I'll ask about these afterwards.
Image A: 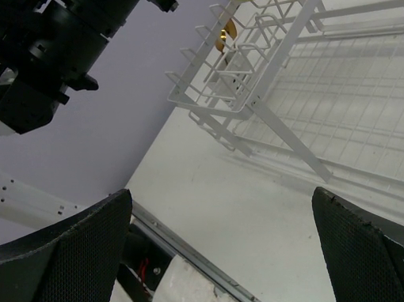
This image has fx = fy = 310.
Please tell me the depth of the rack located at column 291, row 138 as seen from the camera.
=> 13.2 in.
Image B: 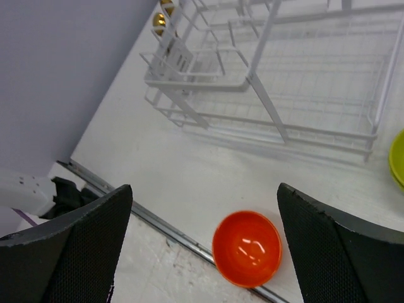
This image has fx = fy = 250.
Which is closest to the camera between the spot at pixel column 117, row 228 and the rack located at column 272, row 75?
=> The spot at pixel column 117, row 228.
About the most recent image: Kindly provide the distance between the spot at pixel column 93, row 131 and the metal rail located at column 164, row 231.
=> 16.8 in.
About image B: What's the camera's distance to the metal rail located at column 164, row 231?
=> 20.3 in.
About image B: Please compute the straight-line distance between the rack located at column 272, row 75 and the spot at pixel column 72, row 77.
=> 23.8 in.
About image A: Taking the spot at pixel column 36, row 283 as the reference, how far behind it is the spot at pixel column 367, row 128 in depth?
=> 15.2 in.
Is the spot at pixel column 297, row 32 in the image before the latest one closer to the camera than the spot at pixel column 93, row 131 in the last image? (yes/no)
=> Yes.
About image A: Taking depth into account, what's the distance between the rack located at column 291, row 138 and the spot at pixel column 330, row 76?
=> 11.8 in.
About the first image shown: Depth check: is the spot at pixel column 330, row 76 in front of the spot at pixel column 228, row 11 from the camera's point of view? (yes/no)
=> No.
